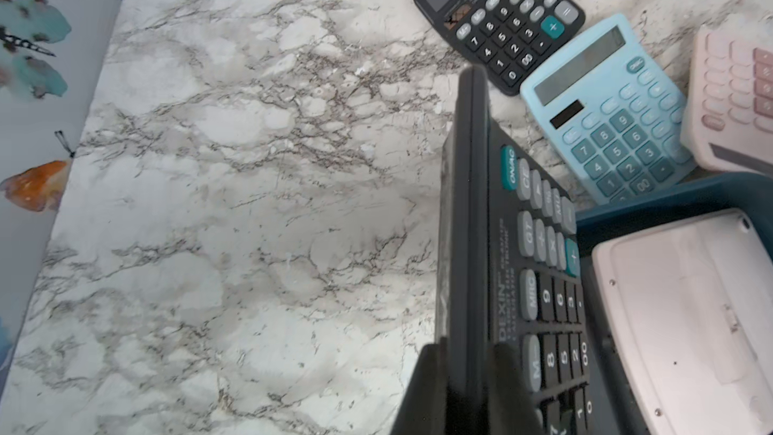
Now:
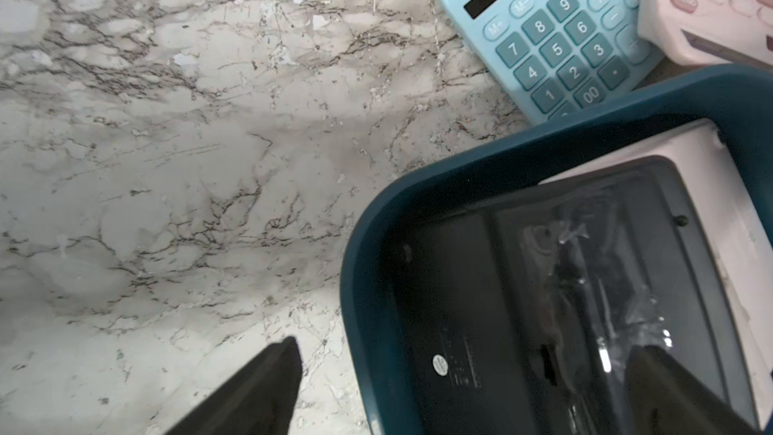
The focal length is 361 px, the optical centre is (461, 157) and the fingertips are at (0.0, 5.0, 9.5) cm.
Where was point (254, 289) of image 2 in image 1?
[398, 302]
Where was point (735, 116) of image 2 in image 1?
[758, 208]
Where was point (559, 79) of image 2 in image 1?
[618, 172]
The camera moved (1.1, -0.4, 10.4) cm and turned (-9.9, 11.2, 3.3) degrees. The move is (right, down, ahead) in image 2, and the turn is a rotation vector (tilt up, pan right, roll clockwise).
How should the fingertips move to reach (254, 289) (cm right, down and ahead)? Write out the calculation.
In image 1: (398, 302)
Lens distortion: small
Corrected for the turn = (398, 302) rotated by (9.9, -11.2, -3.3) degrees = (334, 244)
Parallax in x = 334 - 254 = 80 px
Pixels from centre = 334 - 461 = -127 px
Depth = (focal length * move right - pixels from centre * move ahead) / parallax = (361 * 1.1 - (-127) * 10.4) / 80 = (397.1 - (-1320.8)) / 80 = 1717.9 / 80 = 21.5 cm
Right of the camera ≈ -12.4 cm
Down from the camera ≈ 7.4 cm
Offset = (right, down, depth) - fingertips = (-12.4, 7.4, 21.5) - (0.0, 5.0, 9.5) = (-12.4, 2.4, 12.0) cm
Between the fingers? no
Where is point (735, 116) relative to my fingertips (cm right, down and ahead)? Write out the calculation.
In image 1: (758, 208)
Lens distortion: small
Corrected for the turn = (758, 208) rotated by (9.9, -11.2, -3.3) degrees = (654, 130)
Parallax in x = 654 - 735 = -81 px
Pixels from centre = 654 - 461 = 193 px
Depth = (focal length * move right - pixels from centre * move ahead) / parallax = (361 * 1.1 - 193 * 10.4) / (-81) = (397.1 - 2007.2) / (-81) = -1610.1 / (-81) = 19.9 cm
Right of the camera ≈ 15.1 cm
Down from the camera ≈ -2.1 cm
Offset = (right, down, depth) - fingertips = (15.1, -2.1, 19.9) - (0.0, 5.0, 9.5) = (15.1, -7.1, 10.4) cm
Between the fingers? no
